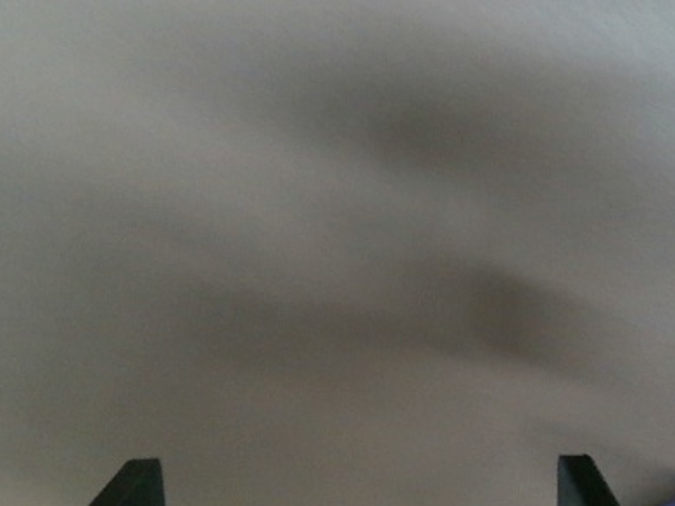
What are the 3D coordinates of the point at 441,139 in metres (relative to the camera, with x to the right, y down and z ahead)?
(0.035, -0.039, 0.225)

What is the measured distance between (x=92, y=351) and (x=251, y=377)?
2.98 inches

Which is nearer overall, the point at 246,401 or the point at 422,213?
the point at 422,213

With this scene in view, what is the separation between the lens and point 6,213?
0.981ft

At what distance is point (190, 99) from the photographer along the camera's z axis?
254 mm

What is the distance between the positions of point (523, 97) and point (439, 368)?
103 millimetres

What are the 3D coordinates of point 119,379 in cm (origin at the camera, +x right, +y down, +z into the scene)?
(-9.3, 5.4, 30.1)

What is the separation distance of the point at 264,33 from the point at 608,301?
0.152 meters

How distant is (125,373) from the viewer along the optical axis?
0.299m

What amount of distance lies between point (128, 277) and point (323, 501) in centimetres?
12.2

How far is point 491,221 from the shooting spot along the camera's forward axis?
0.742 feet

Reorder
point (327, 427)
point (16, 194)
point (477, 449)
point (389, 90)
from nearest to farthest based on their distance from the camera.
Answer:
point (389, 90) → point (477, 449) → point (327, 427) → point (16, 194)

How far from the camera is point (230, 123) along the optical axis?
251 millimetres

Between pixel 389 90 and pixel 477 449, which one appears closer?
pixel 389 90

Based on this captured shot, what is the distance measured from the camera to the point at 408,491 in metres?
0.266

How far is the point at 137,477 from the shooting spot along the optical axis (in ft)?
0.471

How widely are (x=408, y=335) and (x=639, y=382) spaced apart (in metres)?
0.083

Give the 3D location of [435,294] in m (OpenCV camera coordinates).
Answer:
(0.036, 0.015, 0.240)

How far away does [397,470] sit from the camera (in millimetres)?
265

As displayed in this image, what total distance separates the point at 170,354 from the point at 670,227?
20.1 centimetres

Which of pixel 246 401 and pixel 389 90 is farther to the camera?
pixel 246 401

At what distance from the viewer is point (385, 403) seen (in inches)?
10.19

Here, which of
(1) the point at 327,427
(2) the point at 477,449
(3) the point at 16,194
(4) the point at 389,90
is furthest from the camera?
(3) the point at 16,194
